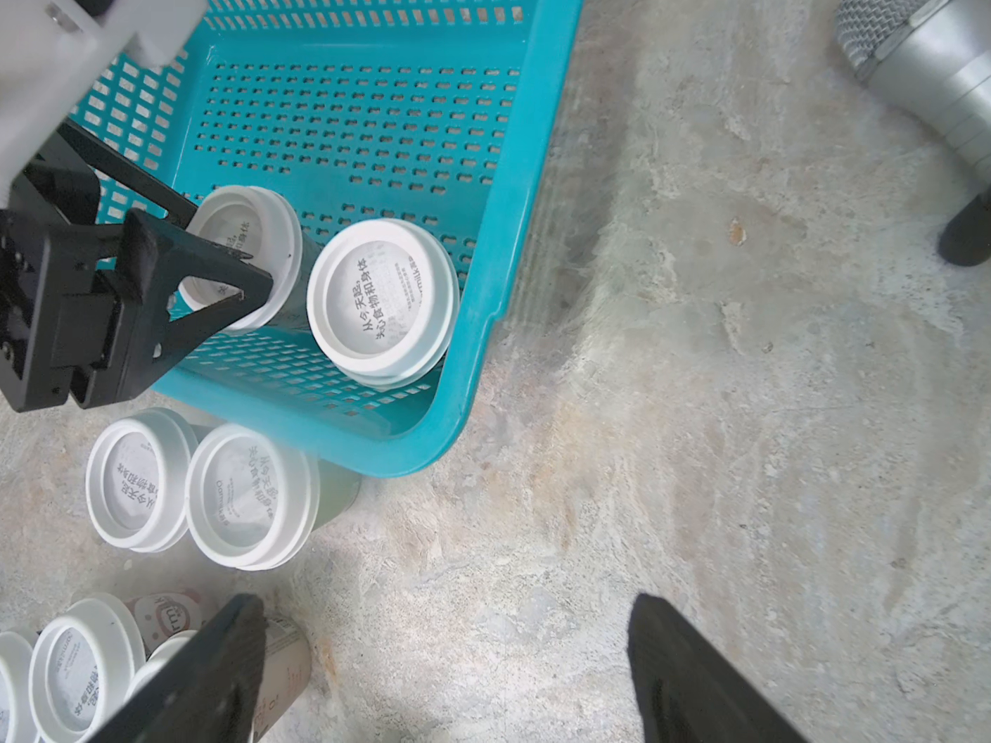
Which sideways direction, as seen in the image, moves the gripper toward the teal basket seen at [365, 79]?

left

Direction check: does moving the teal basket seen at [365, 79] to the silver microphone mean going left or right in the image?

right

Is the silver microphone farther from or closer to the camera than the teal basket seen at [365, 79]? State which.

closer

Judging by the photo, is the white-lidded yogurt cup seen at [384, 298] more to the left or more to the right than the silver microphone?

left

When the white-lidded yogurt cup is moved to the teal basket seen at [365, 79], is the motion up or down in the image?

up

would the teal basket seen at [365, 79] travel farther from the camera or closer to it on its way to the white-lidded yogurt cup?

closer

